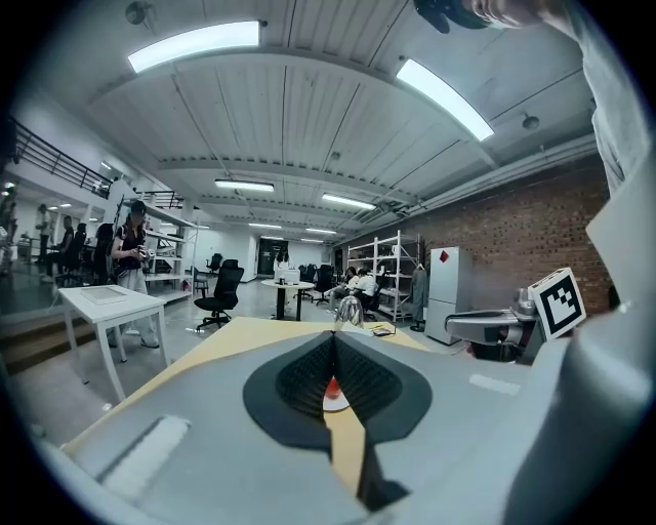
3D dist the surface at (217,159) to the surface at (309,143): 172 centimeters.
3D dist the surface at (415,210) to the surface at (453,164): 135 centimeters.
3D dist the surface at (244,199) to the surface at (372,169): 312 centimeters.
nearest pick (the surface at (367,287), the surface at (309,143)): The surface at (309,143).
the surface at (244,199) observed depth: 352 centimeters.
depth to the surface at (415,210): 317 centimeters.
